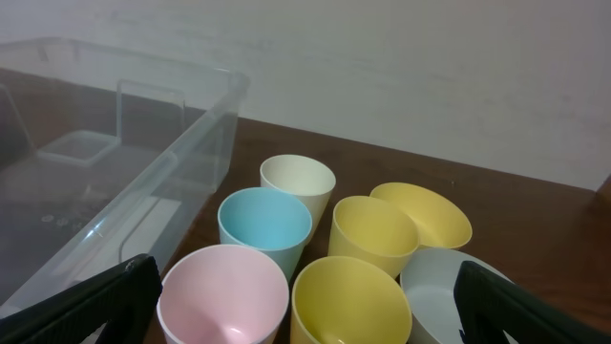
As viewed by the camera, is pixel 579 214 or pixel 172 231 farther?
pixel 579 214

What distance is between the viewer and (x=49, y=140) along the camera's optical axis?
415 mm

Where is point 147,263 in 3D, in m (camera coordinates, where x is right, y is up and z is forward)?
(-0.046, -0.028, 0.092)

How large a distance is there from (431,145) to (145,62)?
505 mm

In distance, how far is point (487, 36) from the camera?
1.636ft

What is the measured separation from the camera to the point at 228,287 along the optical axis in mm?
231

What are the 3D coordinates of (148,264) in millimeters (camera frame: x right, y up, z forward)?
(-46, -28, 92)

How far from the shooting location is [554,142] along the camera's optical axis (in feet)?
1.87

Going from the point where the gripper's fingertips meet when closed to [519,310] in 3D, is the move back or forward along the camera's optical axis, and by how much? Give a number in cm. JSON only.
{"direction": "back", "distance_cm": 3.0}

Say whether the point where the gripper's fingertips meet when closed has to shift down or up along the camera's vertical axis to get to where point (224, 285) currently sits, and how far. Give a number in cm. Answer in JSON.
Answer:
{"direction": "down", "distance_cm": 5.0}

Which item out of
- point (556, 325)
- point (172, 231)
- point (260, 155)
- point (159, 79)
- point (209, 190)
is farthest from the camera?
point (260, 155)

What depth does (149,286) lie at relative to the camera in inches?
3.62

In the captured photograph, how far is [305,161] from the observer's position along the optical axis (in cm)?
34.4

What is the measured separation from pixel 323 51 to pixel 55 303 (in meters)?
0.54

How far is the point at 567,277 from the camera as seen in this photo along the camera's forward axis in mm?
375

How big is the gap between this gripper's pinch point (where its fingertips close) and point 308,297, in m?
0.14

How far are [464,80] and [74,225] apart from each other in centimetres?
59.8

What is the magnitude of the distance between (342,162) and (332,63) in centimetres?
17.8

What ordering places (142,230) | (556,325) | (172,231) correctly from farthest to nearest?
(172,231) > (142,230) > (556,325)

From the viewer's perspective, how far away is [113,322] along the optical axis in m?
0.08

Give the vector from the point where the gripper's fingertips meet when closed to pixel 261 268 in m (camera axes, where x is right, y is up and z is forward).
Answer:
(-0.029, -0.034, 0.121)

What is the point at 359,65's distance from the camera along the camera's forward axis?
0.54 meters

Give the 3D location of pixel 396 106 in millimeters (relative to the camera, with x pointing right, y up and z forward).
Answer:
(174, 119, 572)

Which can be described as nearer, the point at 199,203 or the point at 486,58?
the point at 199,203

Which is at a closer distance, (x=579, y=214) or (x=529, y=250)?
(x=529, y=250)

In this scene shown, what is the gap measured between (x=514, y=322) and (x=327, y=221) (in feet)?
1.07

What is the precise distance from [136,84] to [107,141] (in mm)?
104
